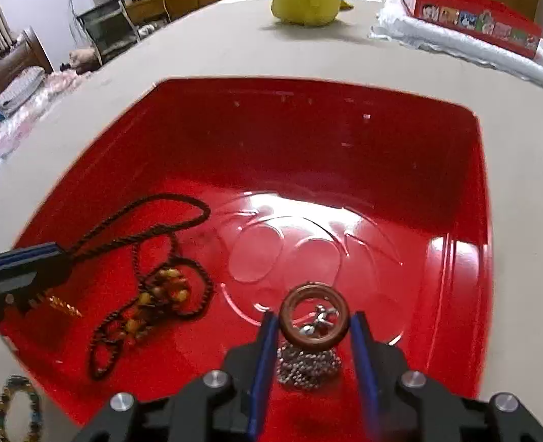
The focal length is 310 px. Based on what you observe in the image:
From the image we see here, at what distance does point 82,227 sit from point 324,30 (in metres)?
0.469

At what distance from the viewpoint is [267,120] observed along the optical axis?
0.233 m

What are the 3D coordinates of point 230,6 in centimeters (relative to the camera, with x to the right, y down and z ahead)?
(-13.1, -58.0, 70.0)

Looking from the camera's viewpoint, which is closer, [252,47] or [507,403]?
[507,403]

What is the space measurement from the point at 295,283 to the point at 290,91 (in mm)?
132

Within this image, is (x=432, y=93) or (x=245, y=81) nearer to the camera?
(x=245, y=81)

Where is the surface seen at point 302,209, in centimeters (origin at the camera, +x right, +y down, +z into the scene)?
(2.1, -0.8, 21.4)

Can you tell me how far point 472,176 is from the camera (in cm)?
14.9

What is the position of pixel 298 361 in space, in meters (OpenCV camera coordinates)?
(0.012, 0.069, 0.143)

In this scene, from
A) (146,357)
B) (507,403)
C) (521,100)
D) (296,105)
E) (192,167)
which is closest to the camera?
(507,403)

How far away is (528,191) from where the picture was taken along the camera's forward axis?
0.196 meters

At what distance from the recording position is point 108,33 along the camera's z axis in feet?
6.089

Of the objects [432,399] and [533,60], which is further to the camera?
[533,60]

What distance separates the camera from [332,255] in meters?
0.188

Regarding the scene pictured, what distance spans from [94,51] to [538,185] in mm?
2800

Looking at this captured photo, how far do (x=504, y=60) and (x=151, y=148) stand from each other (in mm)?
501

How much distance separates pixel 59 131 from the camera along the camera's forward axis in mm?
391

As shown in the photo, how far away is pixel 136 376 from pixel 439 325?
179mm

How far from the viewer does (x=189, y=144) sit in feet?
0.893

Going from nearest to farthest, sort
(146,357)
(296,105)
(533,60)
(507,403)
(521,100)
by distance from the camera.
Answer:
(507,403), (146,357), (296,105), (521,100), (533,60)

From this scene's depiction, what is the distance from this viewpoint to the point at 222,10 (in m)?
0.680

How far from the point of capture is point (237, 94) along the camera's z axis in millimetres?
228

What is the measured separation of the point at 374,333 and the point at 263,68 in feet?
1.128
